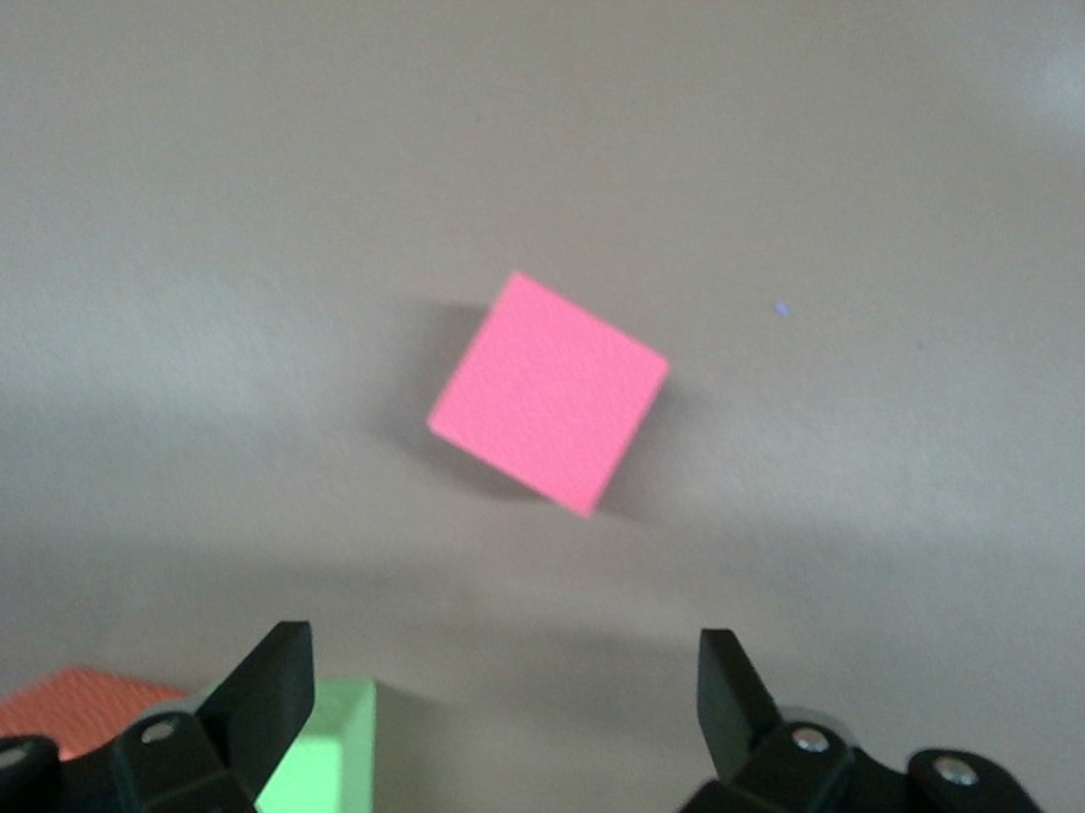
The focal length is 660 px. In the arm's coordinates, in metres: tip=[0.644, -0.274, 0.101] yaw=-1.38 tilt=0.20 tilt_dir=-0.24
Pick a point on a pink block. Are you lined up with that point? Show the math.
Pink block: pixel (548, 397)
Going straight down, the gripper lands at: (502, 589)
Offset right in the image ≈ 0.015 m
Offset up in the image ≈ 0.072 m
Image right, in the arm's axes = (cos(yaw), sin(yaw)) = (cos(-1.38), sin(-1.38)) = (0.190, -0.982)
Image up, in the arm's axes = (-sin(yaw), cos(yaw)) = (0.982, 0.190)
Move = offset right × image right + offset up × image up = 0.015 × (0.190, -0.982) + 0.072 × (0.982, 0.190) = (0.074, -0.001) m
Target = tip + move = (0.644, -0.274) + (0.074, -0.001) = (0.718, -0.275) m
Distance to move = √(0.074² + (-0.001)²) = 0.074 m
Lined up (within 0.02 m)? 0.074 ≥ 0.02, so no
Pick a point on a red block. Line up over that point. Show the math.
Red block: pixel (80, 707)
Going straight down, the gripper lands at: (502, 589)
Offset right in the image ≈ -0.147 m
Offset up in the image ≈ -0.031 m
Image right, in the arm's axes = (cos(yaw), sin(yaw)) = (cos(-1.38), sin(-1.38)) = (0.190, -0.982)
Image up, in the arm's axes = (-sin(yaw), cos(yaw)) = (0.982, 0.190)
Move = offset right × image right + offset up × image up = -0.147 × (0.190, -0.982) + (-0.031) × (0.982, 0.190) = (-0.058, 0.138) m
Target = tip + move = (0.644, -0.274) + (-0.058, 0.138) = (0.586, -0.136) m
Distance to move = √((-0.058)² + 0.138²) = 0.150 m
Lined up already (within 0.02 m)? 0.150 ≥ 0.02, so no
